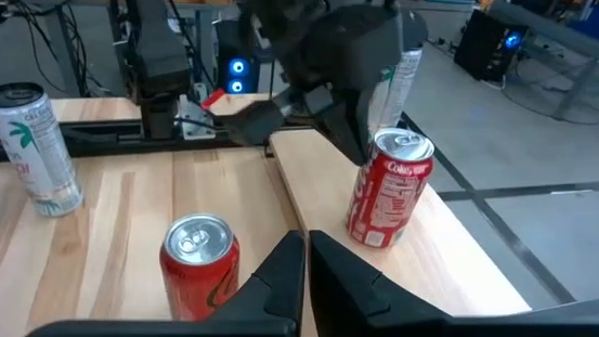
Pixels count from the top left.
Question: What's the span of the white-green can @ (18, 109) along its longest direction?
Answer: 6.3 inches

Question: Compared to 4 inches, is the red coke can @ (392, 176) wider? Reply YES or NO.
Answer: NO

Question: Need depth of the white-green can @ (18, 109) from the camera.
Answer: 13.8 inches

Question: I'd like the real length of the red coke can @ (392, 176), please.
Answer: 5.1 inches

